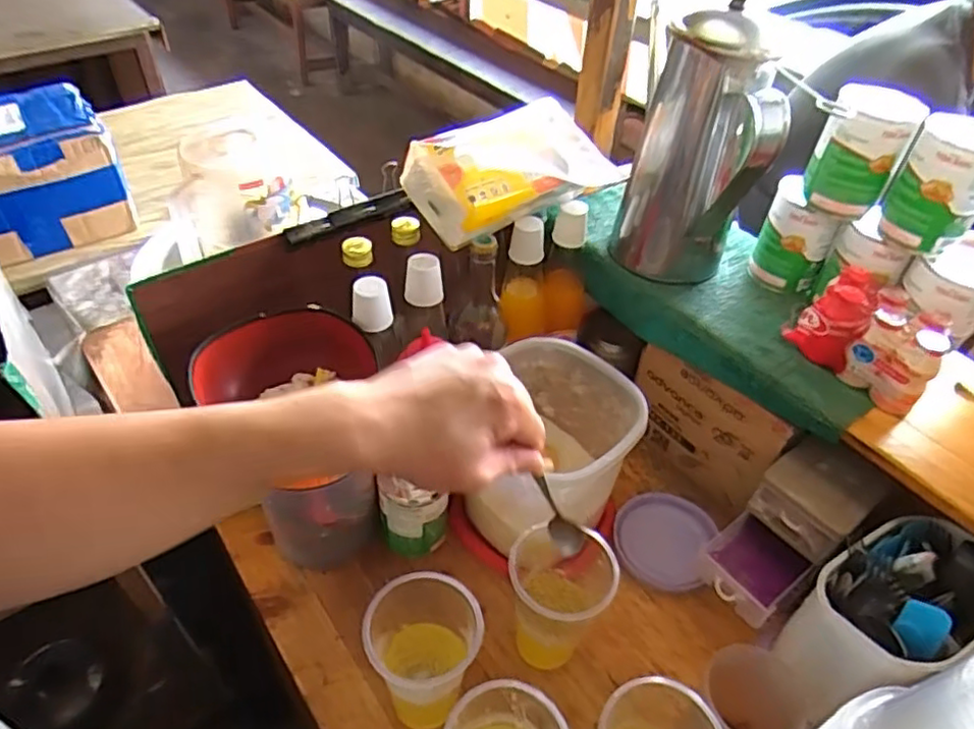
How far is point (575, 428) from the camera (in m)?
0.620
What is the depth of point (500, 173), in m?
0.643
